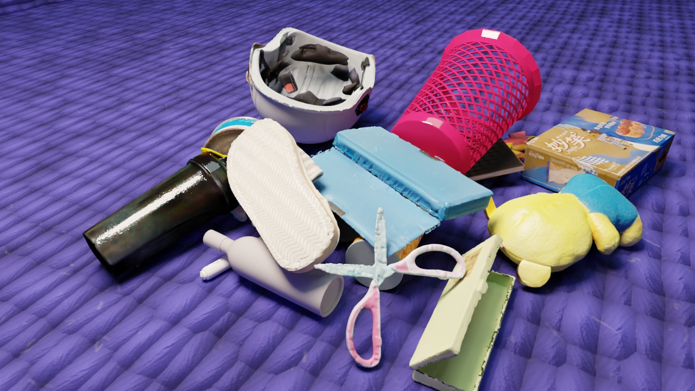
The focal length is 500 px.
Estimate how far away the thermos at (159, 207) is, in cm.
69.2
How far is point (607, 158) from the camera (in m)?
0.791
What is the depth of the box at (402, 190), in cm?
65.9
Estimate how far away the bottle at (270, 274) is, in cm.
61.7
